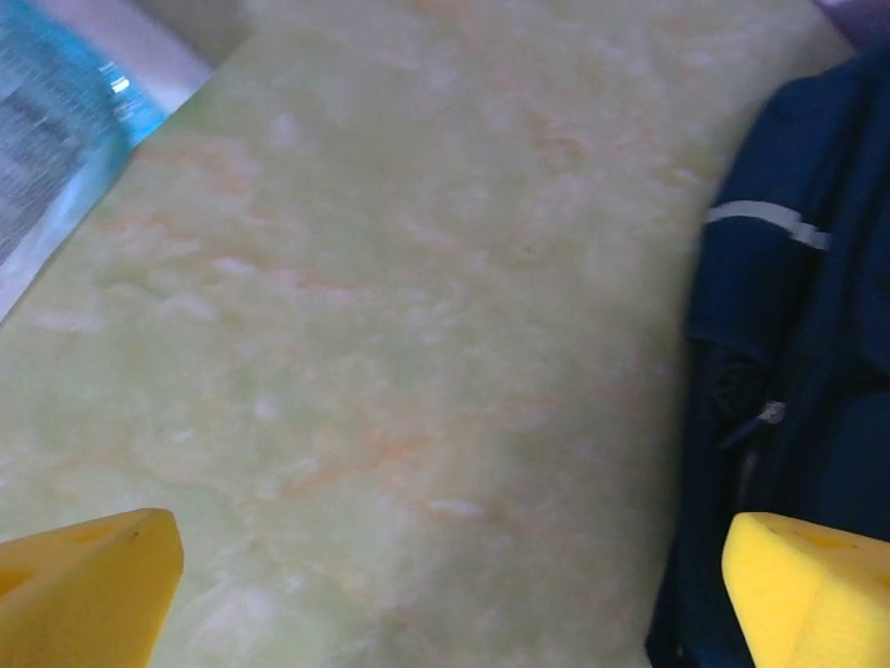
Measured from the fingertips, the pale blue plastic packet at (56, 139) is 0.219 m away.
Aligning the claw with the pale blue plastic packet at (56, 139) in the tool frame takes 0.156 m to the left and 0.035 m up.
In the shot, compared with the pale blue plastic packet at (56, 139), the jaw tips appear lower.
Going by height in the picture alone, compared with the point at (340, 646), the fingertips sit higher.
